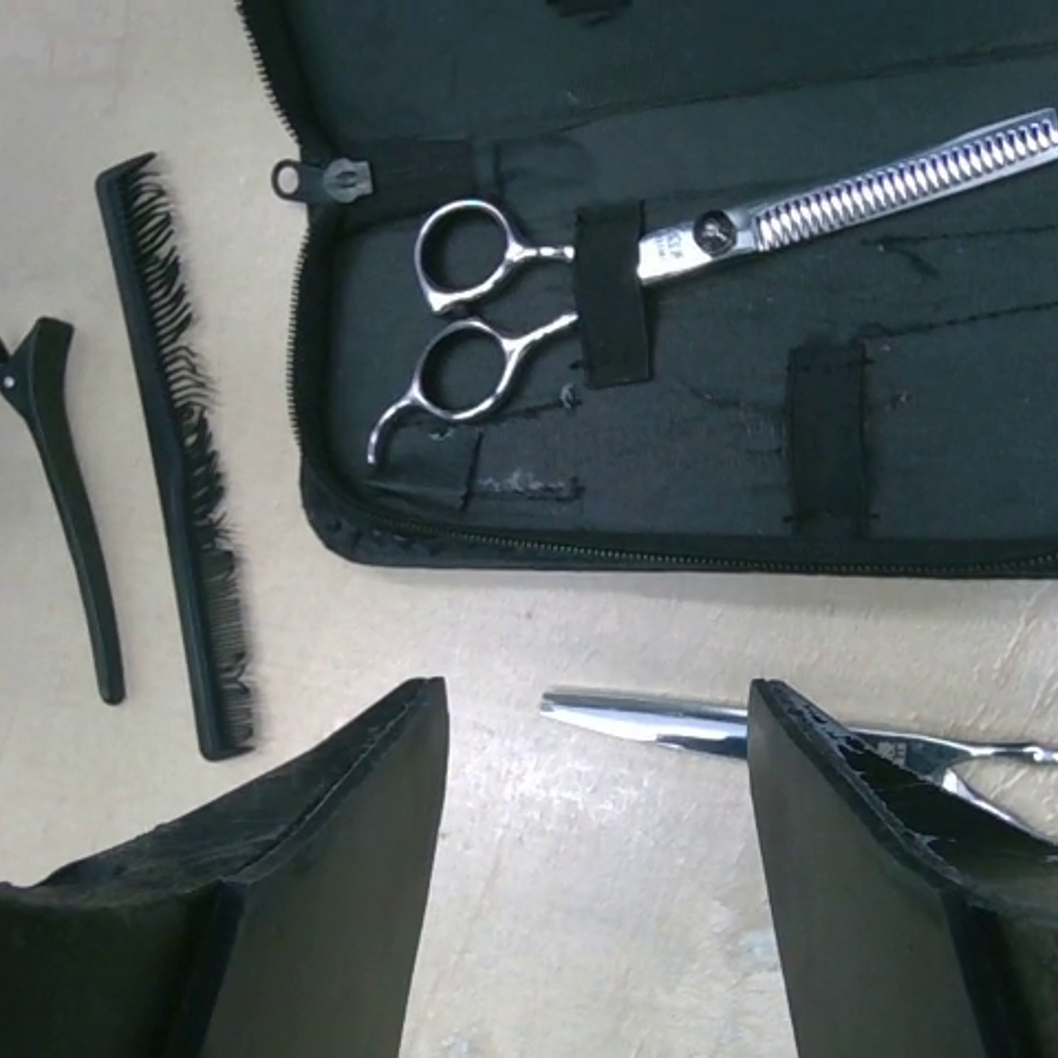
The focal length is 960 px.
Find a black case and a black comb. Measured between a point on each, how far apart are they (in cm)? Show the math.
Black case: pixel (948, 397), depth ~ 19.6 cm
Black comb: pixel (131, 192), depth ~ 27.2 cm
Gap across the image ~ 21.8 cm
Depth gap = 27.2 - 19.6 = 7.6 cm
Distance = sqrt(gap across the image**2 + depth gap**2) = sqrt(21.8**2 + 7.6**2) = 23.1 cm
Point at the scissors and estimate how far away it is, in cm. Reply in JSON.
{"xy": [765, 225], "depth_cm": 20.8}
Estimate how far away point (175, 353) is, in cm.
26.8
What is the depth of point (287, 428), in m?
0.259
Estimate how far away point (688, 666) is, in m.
0.225
